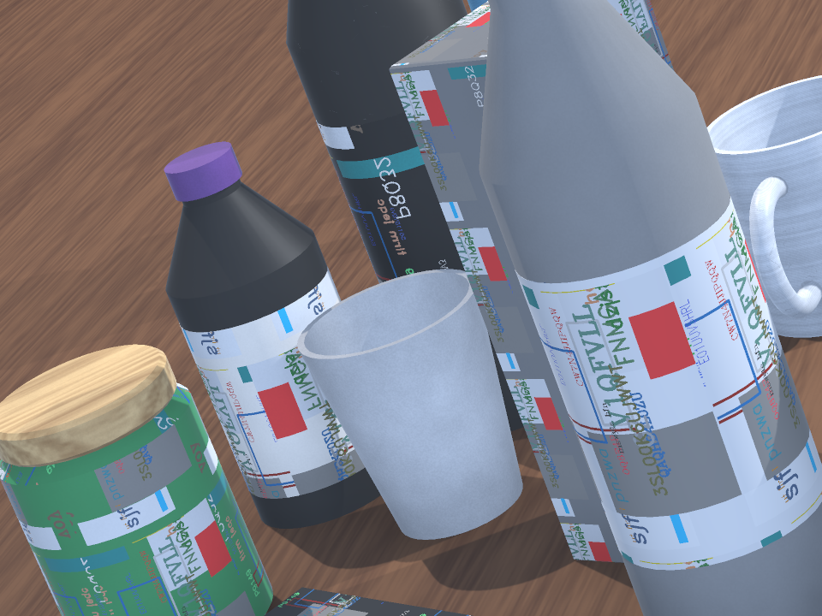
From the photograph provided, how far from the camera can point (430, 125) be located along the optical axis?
1.037 meters

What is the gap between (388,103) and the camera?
119.1 centimetres

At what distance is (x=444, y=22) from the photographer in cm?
119.4

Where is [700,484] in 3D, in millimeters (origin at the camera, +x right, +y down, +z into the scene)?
(96, 59, 959)

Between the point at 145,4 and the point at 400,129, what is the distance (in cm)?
114.0

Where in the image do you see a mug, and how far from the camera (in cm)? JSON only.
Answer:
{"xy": [779, 196], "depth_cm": 118.5}

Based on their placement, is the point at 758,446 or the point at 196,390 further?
the point at 196,390

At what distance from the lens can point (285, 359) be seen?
1.198m

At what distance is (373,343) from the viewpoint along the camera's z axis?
1196 millimetres

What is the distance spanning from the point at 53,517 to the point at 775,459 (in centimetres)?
29.6

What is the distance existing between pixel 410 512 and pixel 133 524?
12.3 cm

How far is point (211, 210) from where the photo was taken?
1.195m

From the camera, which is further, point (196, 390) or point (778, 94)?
point (196, 390)

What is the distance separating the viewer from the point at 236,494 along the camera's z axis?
4.223 ft

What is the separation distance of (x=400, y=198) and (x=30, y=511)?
0.211 metres

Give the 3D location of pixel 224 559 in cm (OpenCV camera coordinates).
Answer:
(-7.3, 9.8, 112.7)

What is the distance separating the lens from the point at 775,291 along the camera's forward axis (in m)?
1.175

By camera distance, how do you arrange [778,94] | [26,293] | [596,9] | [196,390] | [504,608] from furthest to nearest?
[26,293] → [196,390] → [778,94] → [504,608] → [596,9]

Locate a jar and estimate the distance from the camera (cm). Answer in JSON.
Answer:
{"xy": [126, 492], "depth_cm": 110.0}
